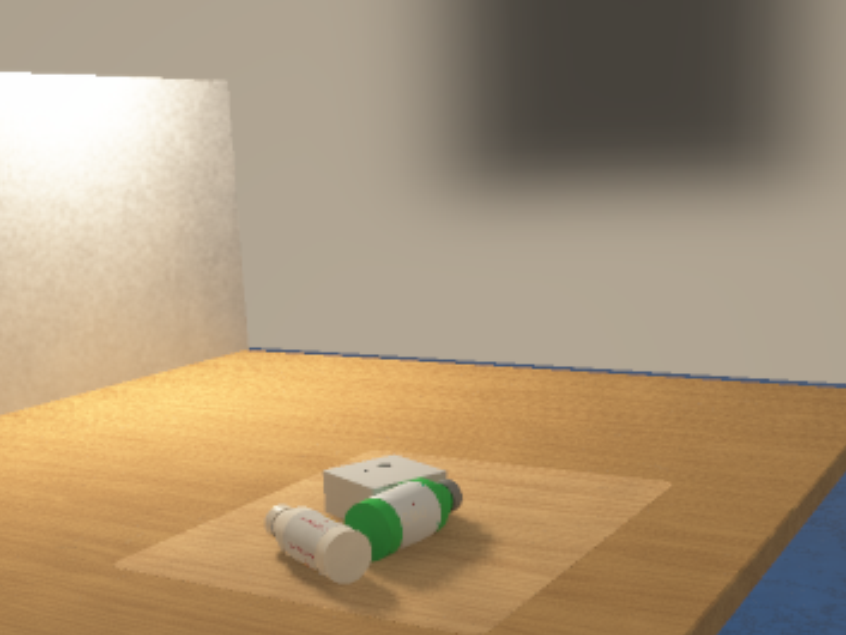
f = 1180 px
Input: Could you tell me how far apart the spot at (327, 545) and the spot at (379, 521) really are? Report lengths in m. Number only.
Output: 0.062
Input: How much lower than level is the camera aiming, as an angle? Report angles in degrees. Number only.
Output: 8
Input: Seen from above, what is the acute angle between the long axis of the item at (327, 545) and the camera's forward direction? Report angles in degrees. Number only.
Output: 33
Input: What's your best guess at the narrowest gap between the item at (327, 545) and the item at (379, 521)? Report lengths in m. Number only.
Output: 0.007
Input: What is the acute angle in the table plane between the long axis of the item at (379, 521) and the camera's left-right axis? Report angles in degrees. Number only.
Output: 54
